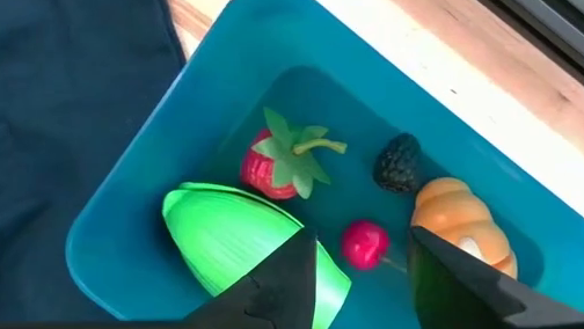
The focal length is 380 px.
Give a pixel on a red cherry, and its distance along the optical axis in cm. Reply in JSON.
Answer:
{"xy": [360, 245], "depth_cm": 17.6}

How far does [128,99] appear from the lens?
0.188 m

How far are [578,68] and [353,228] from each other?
0.423 ft

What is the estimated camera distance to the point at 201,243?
0.512ft

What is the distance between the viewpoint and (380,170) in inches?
6.60

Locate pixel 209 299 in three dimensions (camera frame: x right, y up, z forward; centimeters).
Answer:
(-3.8, -6.3, 17.7)

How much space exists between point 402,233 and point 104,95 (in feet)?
0.528

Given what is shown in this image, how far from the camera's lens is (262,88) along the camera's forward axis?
186 millimetres

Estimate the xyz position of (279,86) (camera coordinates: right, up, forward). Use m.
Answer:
(-0.005, 0.038, 0.187)

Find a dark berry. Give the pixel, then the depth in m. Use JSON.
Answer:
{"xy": [396, 162], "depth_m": 0.163}

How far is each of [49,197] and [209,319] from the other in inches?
6.75

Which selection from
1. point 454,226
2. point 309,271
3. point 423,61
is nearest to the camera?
point 309,271

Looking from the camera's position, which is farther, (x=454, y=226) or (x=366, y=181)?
(x=366, y=181)

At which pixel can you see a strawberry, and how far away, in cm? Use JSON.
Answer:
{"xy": [271, 167], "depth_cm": 15.8}

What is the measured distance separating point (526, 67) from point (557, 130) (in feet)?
0.112

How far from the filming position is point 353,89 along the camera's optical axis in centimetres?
18.2

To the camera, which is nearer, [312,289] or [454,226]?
[312,289]

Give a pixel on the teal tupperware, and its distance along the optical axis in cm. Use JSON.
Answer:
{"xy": [126, 241], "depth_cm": 16.0}

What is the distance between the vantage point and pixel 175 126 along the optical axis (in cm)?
14.4

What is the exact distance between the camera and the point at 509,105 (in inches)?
6.79

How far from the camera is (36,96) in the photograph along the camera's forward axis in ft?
0.632
